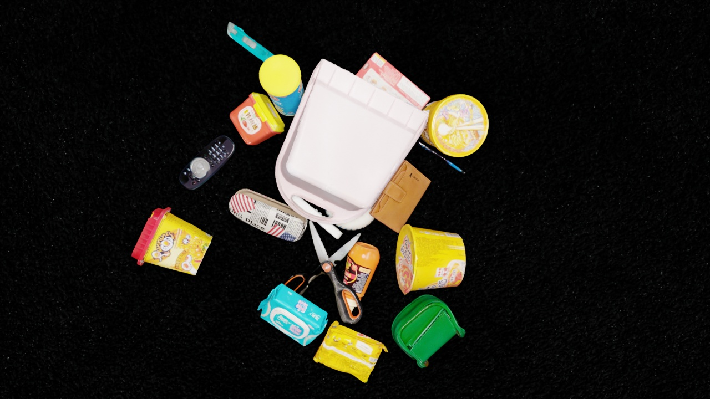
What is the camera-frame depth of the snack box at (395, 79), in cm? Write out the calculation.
Edge pixels: (365, 62), (426, 105)
Actual span parallel to the image plane ≈ 15.5 cm
Span in the image = √((426 − 365)² + (105 − 62)²) = 75 px
Focal length ≈ 510 px
Depth = focal length × actual span ÷ span in the image = 510 × 15.5 ÷ 75 = 105.4 cm
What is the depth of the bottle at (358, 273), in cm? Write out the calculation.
Edge pixels: (377, 248), (356, 295)
Actual span parallel to the image plane ≈ 10.7 cm
Span in the image = √((377 − 356)² + (295 − 248)²) = 51 px
Depth = focal length × actual span ÷ span in the image = 510 × 10.7 ÷ 51 = 107.0 cm
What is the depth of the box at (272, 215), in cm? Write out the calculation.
Edge pixels: (230, 197), (304, 231)
Actual span parallel to the image plane ≈ 16.5 cm
Span in the image = √((304 − 230)² + (231 − 197)²) = 81 px
Depth = focal length × actual span ÷ span in the image = 510 × 16.5 ÷ 81 = 103.9 cm
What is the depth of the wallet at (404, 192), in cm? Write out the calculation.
Edge pixels: (418, 170), (383, 224)
Actual span parallel to the image plane ≈ 13.2 cm
Span in the image = √((418 − 383)² + (224 − 170)²) = 64 px
Depth = focal length × actual span ÷ span in the image = 510 × 13.2 ÷ 64 = 105.2 cm
